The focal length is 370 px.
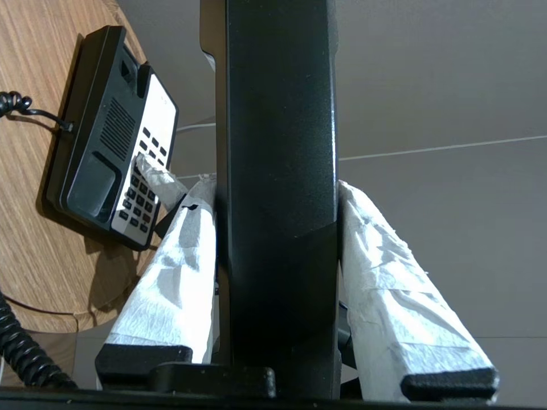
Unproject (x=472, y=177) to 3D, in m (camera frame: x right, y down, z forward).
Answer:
(0.521, -0.071, 1.025)

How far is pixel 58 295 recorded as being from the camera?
13.06 inches

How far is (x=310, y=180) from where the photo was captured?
0.318ft

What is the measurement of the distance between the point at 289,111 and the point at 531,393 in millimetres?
1013

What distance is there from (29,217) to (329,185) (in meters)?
0.31

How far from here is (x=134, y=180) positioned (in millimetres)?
406

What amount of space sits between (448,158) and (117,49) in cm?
93.4

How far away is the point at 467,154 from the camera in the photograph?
1.05 metres

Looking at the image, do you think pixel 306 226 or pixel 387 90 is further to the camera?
pixel 387 90

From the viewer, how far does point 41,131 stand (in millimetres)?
328

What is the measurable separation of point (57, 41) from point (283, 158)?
14.67 inches

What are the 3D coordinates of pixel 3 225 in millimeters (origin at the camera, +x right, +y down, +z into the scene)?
(-217, 16, 279)

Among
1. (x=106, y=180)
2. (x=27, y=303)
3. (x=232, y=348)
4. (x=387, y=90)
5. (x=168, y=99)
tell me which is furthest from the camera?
(x=387, y=90)

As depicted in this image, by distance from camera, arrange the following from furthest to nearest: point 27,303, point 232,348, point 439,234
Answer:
1. point 439,234
2. point 27,303
3. point 232,348

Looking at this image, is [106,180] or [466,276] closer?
[106,180]

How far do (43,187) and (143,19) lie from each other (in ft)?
1.35

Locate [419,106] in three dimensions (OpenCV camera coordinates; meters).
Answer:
(0.342, -0.232, 0.909)

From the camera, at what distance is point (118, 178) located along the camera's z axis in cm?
38.0

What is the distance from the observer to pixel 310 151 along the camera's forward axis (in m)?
0.10

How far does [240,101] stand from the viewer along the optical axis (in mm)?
97

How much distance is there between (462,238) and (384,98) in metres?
0.41

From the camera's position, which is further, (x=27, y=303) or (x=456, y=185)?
(x=456, y=185)

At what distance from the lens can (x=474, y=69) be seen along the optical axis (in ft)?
2.61
